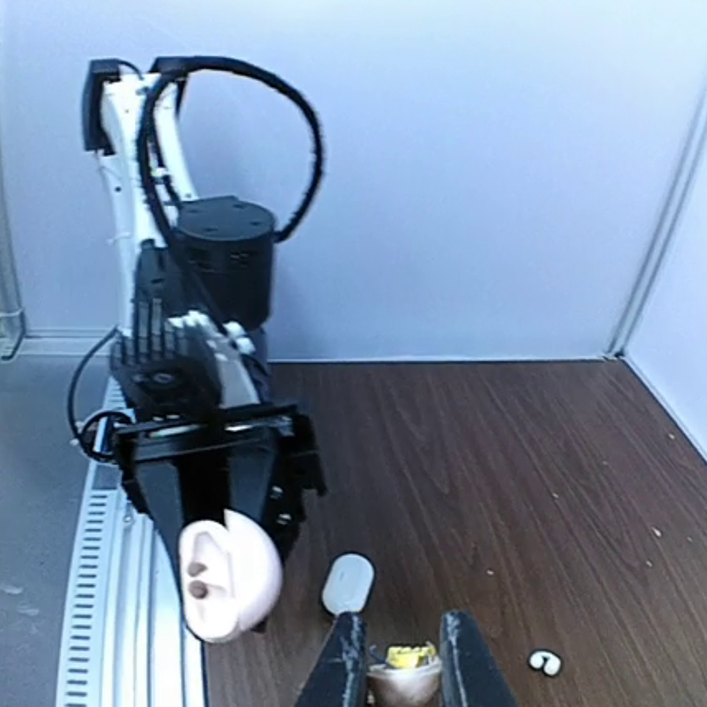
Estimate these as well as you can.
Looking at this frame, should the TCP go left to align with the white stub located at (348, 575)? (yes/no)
Yes
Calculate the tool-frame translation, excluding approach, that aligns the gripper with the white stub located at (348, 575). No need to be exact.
Left by 0.04 m, down by 0.31 m
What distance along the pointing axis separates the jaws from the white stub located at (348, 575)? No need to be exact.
0.30 m
